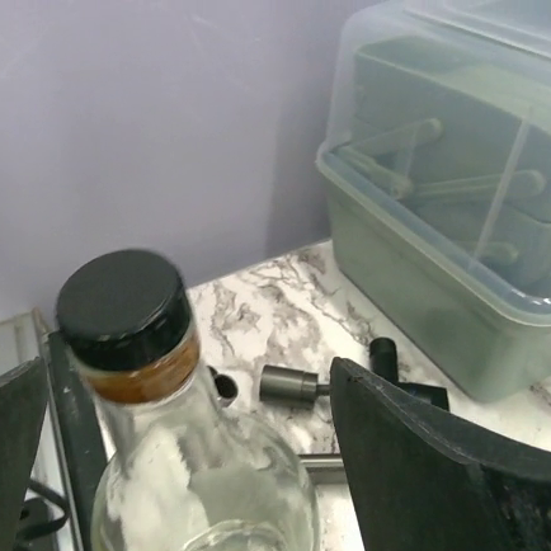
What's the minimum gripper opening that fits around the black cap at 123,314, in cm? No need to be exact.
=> 3 cm
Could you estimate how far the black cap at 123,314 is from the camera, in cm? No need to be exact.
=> 10 cm
